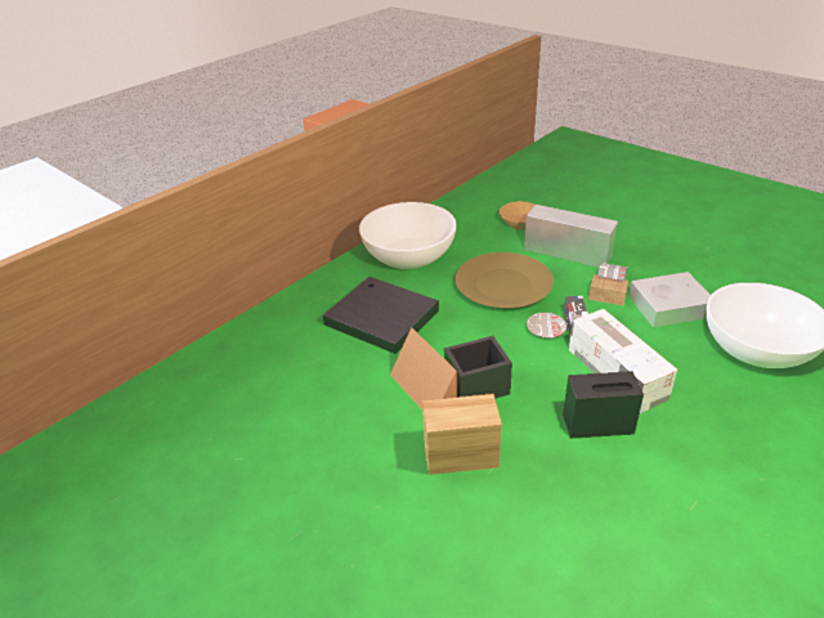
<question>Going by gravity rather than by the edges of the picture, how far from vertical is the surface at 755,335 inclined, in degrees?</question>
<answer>Approximately 87 deg</answer>
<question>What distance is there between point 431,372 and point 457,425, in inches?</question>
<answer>Approximately 5.5 in</answer>
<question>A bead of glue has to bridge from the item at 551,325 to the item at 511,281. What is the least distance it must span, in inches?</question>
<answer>Approximately 0.9 in</answer>
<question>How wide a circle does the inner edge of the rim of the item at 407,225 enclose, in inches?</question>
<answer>Approximately 6.7 in</answer>
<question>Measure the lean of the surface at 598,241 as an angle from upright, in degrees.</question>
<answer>Approximately 0 deg</answer>
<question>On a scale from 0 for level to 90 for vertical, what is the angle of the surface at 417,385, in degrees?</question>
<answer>Approximately 60 deg</answer>
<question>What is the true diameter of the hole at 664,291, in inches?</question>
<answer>Approximately 1.6 in</answer>
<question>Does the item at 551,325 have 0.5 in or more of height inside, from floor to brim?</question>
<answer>No</answer>
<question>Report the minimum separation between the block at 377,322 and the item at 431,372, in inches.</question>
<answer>Approximately 1.4 in</answer>
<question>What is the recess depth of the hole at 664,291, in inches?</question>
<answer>Approximately 0.9 in</answer>
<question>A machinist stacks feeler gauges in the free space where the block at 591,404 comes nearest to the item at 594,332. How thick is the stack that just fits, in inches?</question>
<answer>Approximately 0.4 in</answer>
